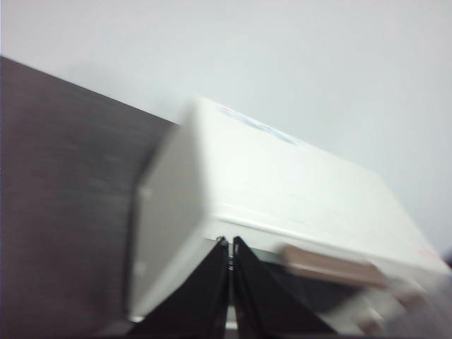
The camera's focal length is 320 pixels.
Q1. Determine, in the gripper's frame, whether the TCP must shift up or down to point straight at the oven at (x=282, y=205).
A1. down

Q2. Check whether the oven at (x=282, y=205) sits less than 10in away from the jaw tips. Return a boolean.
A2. true

